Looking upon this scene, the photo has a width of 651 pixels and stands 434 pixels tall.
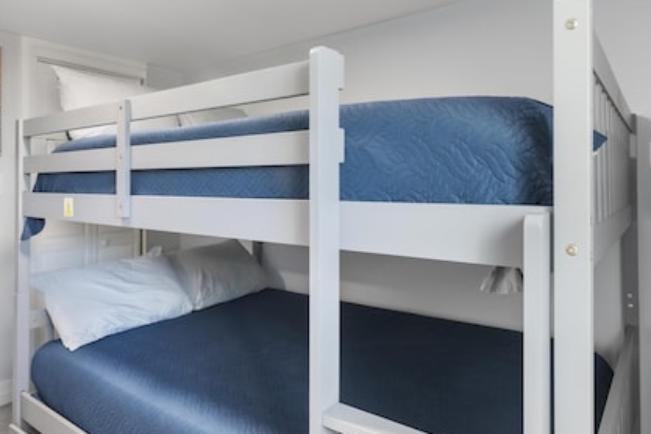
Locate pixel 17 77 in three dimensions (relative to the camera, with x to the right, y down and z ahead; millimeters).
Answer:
(-1776, -807, 2510)

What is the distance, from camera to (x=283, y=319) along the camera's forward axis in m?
2.24

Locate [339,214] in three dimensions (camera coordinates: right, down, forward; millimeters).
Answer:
(28, -6, 982)

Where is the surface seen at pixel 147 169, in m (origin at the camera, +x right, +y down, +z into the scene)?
(-0.55, -0.15, 1.37)

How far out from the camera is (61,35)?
252cm

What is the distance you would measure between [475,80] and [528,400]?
1.76 meters

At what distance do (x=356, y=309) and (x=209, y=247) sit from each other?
3.22 ft

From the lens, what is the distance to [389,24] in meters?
2.47

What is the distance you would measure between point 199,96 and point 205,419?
90 centimetres

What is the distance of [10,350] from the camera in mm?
2567

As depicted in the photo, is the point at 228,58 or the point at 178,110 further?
the point at 228,58

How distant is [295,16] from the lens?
238cm

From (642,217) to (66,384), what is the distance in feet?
7.57

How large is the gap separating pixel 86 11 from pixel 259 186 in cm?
181

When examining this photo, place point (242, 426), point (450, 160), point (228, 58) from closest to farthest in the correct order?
1. point (450, 160)
2. point (242, 426)
3. point (228, 58)

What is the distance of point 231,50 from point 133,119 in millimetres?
1759

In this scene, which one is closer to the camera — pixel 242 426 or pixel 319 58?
pixel 319 58

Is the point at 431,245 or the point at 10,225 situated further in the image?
the point at 10,225

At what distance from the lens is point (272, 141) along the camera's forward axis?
1.04 m

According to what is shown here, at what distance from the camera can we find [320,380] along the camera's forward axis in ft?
3.10

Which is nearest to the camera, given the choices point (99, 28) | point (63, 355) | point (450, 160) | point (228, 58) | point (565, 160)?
point (565, 160)

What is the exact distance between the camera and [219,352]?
1766mm

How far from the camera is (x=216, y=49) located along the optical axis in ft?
9.59
